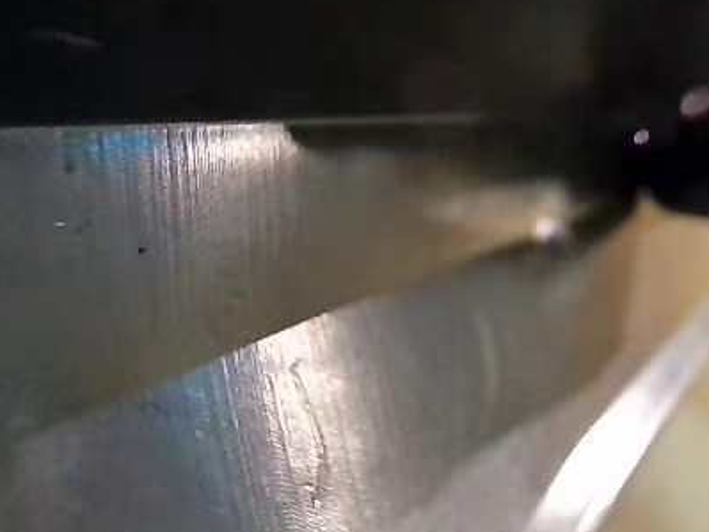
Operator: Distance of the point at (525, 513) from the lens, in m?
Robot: About 0.11 metres from the camera.
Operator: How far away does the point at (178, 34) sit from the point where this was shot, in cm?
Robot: Estimated at 8 centimetres.
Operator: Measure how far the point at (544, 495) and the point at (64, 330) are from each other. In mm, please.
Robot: Around 97 millimetres.
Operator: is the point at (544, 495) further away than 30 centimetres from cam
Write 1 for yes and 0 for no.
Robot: 0
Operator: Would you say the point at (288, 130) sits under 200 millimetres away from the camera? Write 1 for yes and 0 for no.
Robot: 1
